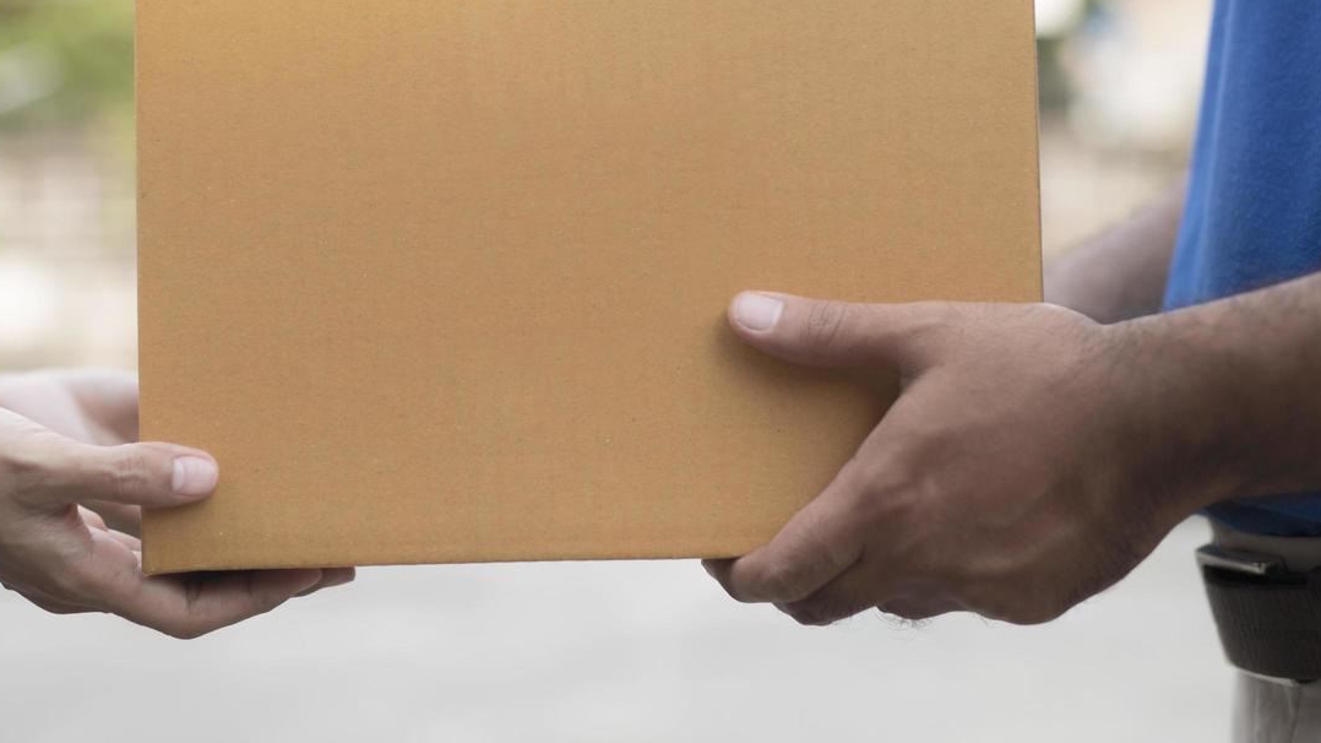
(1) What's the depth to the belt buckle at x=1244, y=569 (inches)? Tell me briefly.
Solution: The camera sees the belt buckle at x=1244, y=569 at a depth of 33.6 in.
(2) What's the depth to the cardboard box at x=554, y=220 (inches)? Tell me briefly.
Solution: The camera sees the cardboard box at x=554, y=220 at a depth of 32.6 in.
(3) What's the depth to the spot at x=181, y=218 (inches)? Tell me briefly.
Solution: The camera sees the spot at x=181, y=218 at a depth of 32.7 in.
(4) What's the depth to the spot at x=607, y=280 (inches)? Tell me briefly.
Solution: The camera sees the spot at x=607, y=280 at a depth of 32.6 in.
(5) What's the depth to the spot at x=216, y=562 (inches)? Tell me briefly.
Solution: The camera sees the spot at x=216, y=562 at a depth of 32.8 in.
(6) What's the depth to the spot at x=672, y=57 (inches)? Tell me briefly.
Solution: The camera sees the spot at x=672, y=57 at a depth of 32.7 in.
